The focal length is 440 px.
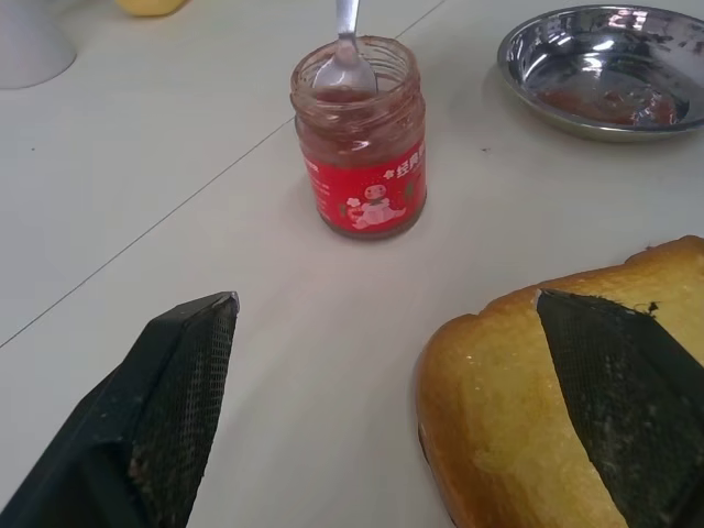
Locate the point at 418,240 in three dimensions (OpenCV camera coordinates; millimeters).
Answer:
(34, -14, 221)

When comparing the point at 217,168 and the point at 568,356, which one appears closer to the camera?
the point at 568,356

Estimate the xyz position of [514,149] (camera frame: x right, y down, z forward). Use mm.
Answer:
(96, -70, 253)

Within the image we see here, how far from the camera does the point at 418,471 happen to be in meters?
0.155

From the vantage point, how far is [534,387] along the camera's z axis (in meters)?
0.149

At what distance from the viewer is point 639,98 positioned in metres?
0.265

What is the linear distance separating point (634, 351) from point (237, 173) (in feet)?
0.798

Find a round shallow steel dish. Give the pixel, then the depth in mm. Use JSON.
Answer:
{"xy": [601, 67], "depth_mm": 288}

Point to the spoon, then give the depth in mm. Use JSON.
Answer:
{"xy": [345, 61], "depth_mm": 176}

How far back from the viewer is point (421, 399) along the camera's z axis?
0.153 meters

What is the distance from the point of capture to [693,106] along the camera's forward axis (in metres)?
0.249

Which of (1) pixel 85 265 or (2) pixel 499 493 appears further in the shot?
(1) pixel 85 265

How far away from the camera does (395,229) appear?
218mm

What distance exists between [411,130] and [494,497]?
0.461ft

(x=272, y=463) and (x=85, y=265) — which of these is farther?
(x=85, y=265)

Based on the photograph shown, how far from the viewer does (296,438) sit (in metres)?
0.165

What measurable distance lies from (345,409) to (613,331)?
0.119 metres

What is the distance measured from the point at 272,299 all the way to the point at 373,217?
0.206 ft

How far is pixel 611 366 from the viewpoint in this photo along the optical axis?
7.2 centimetres
